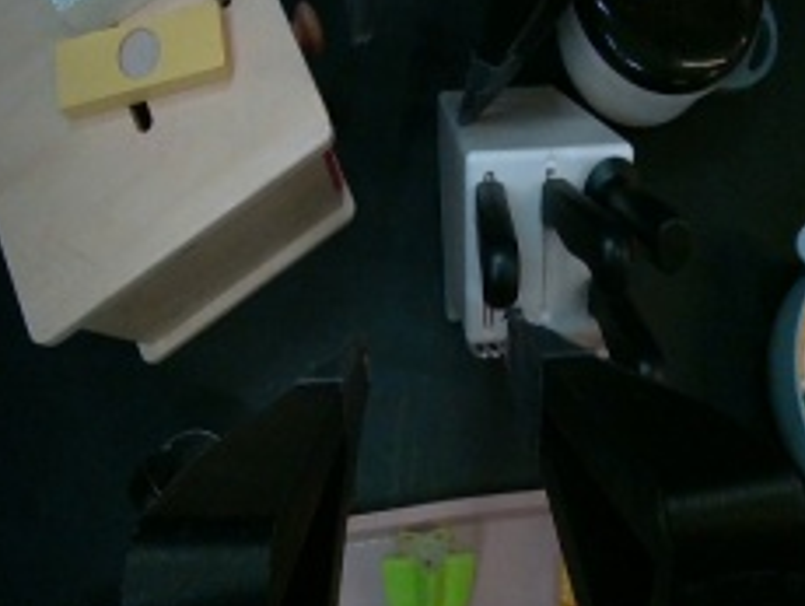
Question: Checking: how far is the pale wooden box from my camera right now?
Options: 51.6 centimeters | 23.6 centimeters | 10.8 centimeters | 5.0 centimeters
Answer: 23.6 centimeters

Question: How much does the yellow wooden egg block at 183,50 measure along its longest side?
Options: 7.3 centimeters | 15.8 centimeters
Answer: 7.3 centimeters

